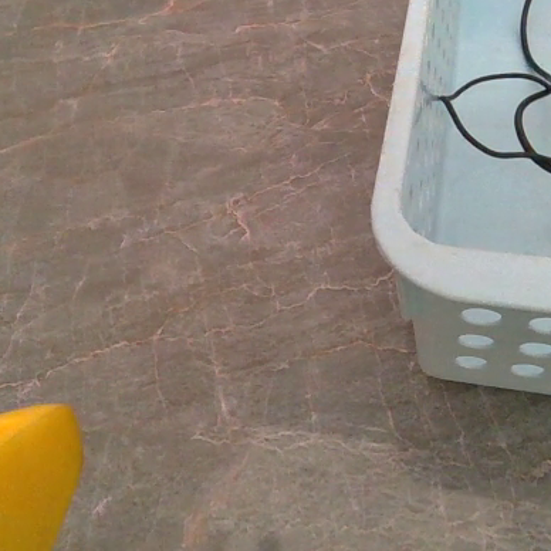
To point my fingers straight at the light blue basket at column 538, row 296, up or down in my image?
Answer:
Up.
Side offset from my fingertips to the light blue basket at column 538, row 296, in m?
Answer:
Right 0.031m.
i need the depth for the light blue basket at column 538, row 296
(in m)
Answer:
0.095m.
